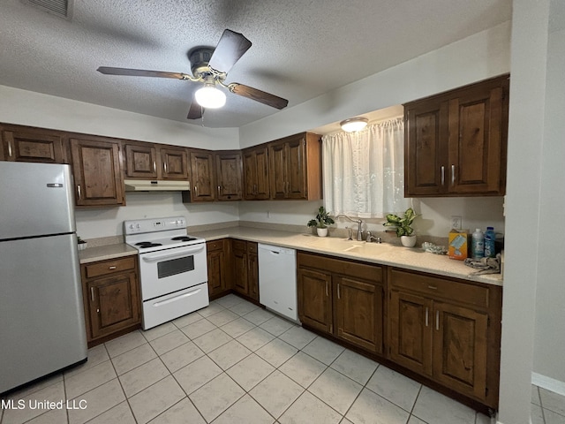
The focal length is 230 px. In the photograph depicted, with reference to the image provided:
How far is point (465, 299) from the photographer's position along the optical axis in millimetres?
1502

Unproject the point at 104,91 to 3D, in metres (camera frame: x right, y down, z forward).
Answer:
(-1.75, -1.18, 2.28)

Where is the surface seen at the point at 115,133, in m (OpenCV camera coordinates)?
(-1.99, -0.93, 2.75)

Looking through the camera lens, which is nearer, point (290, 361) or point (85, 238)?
point (290, 361)

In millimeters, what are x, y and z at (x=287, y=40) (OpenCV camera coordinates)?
(33, -1181, 1597)

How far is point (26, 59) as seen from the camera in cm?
171

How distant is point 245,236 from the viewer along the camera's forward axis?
318 centimetres

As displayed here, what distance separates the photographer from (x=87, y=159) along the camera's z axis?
8.22 feet

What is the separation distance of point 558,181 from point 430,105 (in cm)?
101

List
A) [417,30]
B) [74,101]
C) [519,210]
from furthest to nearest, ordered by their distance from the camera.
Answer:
[74,101] → [417,30] → [519,210]

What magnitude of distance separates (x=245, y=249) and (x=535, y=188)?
274 cm

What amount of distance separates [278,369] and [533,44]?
270cm

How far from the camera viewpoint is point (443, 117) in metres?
1.74

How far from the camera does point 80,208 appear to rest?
2686 millimetres

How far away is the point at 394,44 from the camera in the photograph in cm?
168

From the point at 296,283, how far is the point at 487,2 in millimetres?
2523

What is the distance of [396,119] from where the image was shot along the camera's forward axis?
2.27 meters

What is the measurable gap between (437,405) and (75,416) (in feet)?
8.16

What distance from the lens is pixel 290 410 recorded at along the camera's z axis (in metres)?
1.59

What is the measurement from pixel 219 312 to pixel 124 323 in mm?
1019

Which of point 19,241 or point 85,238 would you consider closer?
point 19,241

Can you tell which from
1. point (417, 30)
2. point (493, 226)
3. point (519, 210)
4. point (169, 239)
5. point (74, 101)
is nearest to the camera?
point (519, 210)
